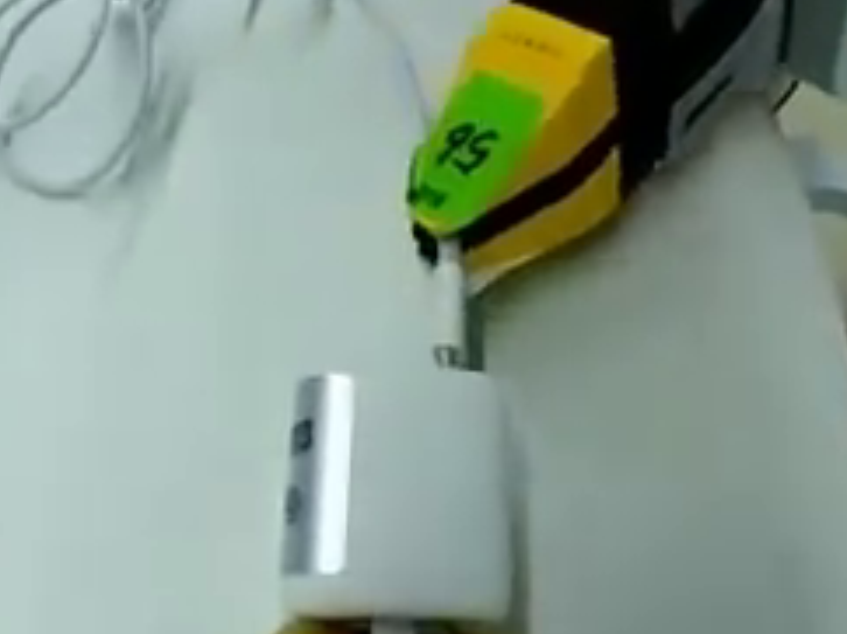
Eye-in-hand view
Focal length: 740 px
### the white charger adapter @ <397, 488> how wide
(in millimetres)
34 millimetres

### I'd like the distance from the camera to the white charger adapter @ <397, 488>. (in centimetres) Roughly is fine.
11 centimetres

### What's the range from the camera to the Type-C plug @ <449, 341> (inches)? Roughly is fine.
5 inches

